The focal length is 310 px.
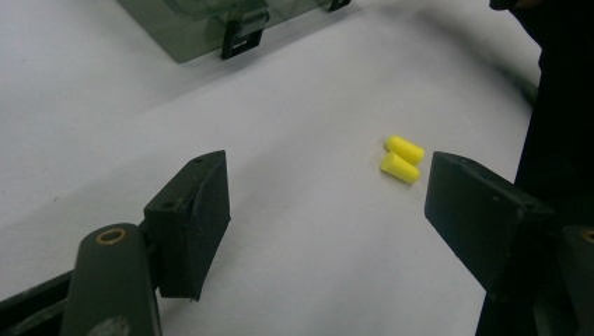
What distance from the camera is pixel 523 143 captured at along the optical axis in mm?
290

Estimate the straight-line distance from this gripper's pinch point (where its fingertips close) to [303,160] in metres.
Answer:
0.060

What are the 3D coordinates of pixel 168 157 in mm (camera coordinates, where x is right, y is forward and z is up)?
(-59, 139, 5)

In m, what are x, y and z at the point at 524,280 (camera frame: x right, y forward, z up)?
(0.054, 0.072, -0.027)

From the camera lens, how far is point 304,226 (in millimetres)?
152

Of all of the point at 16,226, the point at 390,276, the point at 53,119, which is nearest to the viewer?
the point at 16,226

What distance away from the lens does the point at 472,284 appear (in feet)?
0.595

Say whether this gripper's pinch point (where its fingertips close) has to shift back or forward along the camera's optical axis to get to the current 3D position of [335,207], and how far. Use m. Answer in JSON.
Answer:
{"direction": "forward", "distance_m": 0.053}

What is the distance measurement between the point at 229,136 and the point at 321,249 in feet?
0.244

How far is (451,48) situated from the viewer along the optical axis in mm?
317

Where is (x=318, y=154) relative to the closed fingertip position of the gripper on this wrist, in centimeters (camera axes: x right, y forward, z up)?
(0.3, 6.5, 1.0)

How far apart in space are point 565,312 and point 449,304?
121mm

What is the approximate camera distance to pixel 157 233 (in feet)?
0.214

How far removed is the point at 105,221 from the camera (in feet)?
0.385

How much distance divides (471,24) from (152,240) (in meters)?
0.433

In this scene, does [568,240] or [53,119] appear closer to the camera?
[568,240]

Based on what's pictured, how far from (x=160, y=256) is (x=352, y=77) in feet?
0.632

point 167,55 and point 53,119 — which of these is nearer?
point 53,119

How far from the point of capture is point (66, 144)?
124mm

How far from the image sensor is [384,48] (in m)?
0.261

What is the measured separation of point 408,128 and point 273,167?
11.7 centimetres

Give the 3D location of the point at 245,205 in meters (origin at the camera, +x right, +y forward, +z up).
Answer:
(-0.024, 0.145, -0.018)

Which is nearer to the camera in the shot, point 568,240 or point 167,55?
point 568,240

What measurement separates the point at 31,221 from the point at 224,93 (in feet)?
0.336

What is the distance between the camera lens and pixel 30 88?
128 millimetres

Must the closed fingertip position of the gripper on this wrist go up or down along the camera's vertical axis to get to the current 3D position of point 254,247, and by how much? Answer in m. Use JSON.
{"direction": "down", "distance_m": 0.034}

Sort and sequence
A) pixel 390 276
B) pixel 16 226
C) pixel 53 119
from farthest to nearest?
pixel 390 276, pixel 53 119, pixel 16 226
